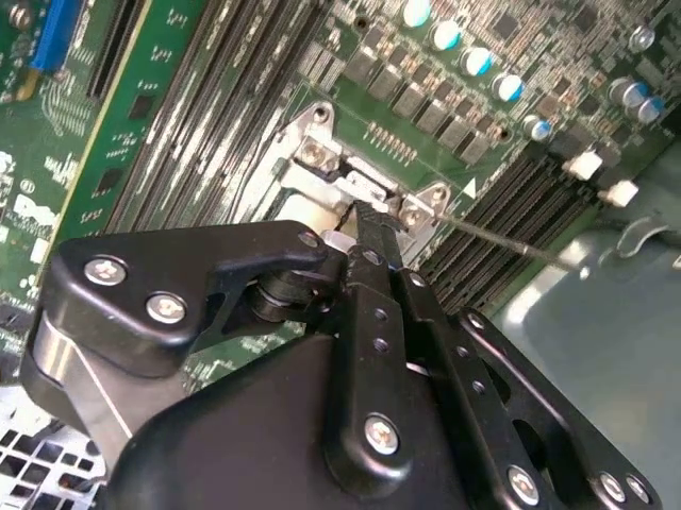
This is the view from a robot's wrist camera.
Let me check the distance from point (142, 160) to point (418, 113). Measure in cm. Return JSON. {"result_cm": 10.4}
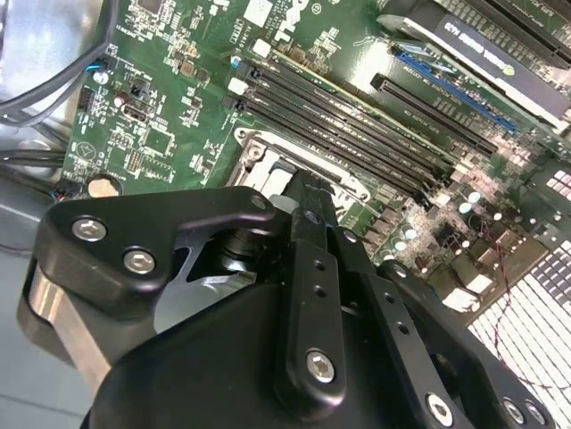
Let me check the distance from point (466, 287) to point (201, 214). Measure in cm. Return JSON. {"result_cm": 23.5}
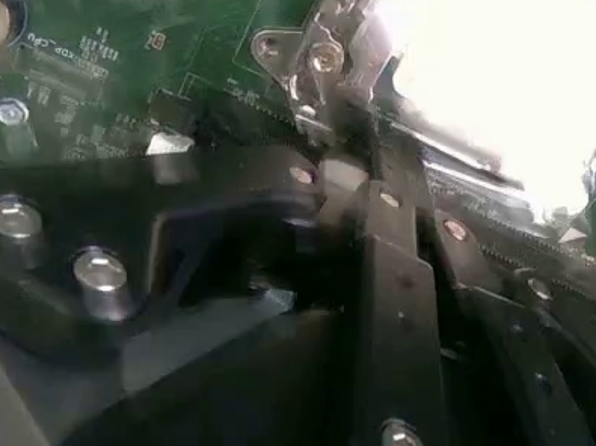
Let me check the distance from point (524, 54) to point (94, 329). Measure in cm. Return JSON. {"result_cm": 11.3}
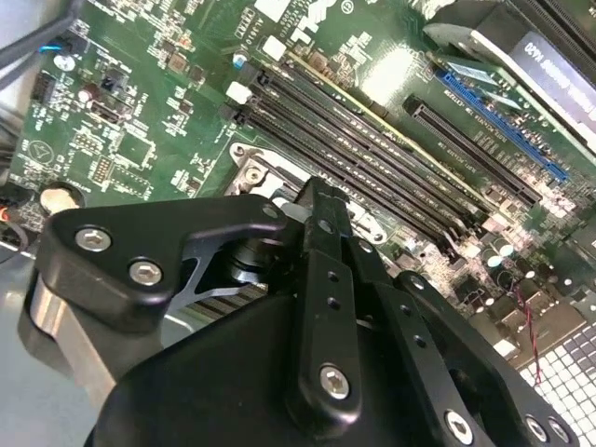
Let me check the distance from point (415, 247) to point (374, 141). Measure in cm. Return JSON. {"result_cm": 7.4}
